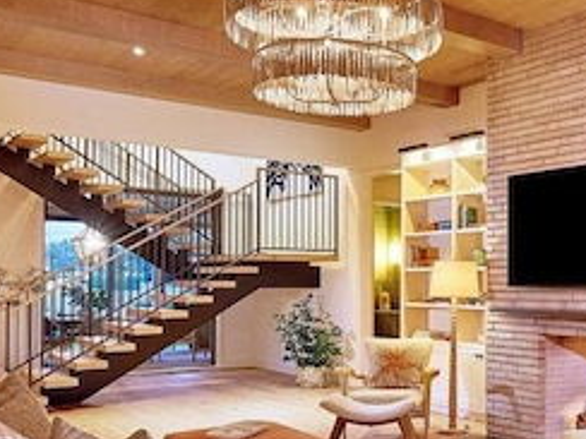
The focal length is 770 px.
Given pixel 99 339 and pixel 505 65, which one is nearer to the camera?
pixel 505 65

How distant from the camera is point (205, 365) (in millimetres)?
12635

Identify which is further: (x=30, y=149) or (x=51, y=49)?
(x=30, y=149)

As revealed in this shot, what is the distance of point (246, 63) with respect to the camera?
22.9ft

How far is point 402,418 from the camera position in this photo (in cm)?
551

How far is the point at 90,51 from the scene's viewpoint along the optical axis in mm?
7277

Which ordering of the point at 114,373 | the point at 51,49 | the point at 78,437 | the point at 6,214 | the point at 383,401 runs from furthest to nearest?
1. the point at 6,214
2. the point at 114,373
3. the point at 51,49
4. the point at 383,401
5. the point at 78,437

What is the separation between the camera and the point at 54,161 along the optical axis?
9.84 metres

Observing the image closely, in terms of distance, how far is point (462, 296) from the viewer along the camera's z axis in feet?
21.0

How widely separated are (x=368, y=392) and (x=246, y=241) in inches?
194

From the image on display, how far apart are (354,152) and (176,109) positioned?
2.17 meters

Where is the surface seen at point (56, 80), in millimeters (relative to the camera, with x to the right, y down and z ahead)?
(-1991, -1196, 7566)

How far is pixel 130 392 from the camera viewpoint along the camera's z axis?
9.68m

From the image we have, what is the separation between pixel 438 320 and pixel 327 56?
4.67 m

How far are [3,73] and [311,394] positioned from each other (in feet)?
14.8

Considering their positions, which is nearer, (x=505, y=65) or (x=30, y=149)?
(x=505, y=65)

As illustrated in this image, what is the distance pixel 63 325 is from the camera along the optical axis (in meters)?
9.94

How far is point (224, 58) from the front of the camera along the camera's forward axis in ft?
21.9

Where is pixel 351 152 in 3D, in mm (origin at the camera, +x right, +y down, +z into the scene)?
(748, -793, 9364)

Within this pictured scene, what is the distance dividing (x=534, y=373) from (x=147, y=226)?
5.52m

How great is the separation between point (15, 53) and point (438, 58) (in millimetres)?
3596

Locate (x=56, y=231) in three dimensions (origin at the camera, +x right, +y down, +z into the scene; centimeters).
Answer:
(-361, 25, 1342)

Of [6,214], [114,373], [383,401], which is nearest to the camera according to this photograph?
[383,401]
